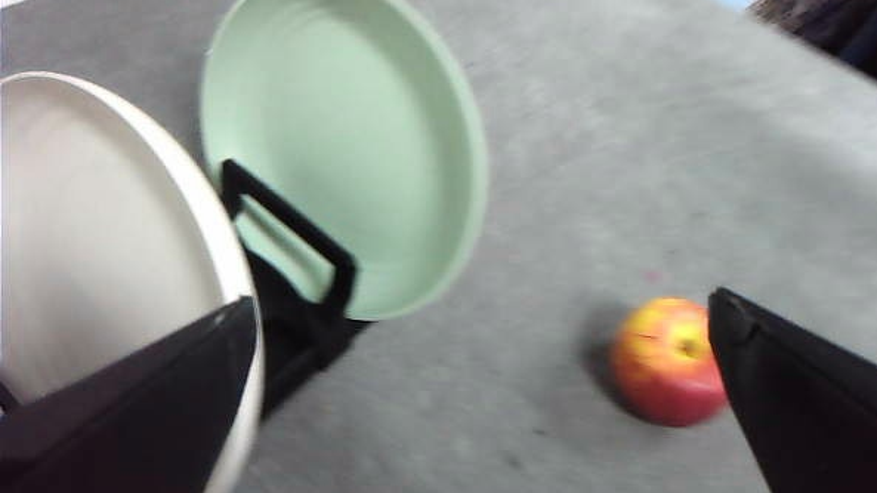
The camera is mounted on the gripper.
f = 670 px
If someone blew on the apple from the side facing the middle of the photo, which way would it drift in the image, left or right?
Right
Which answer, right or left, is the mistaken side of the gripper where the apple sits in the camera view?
Left
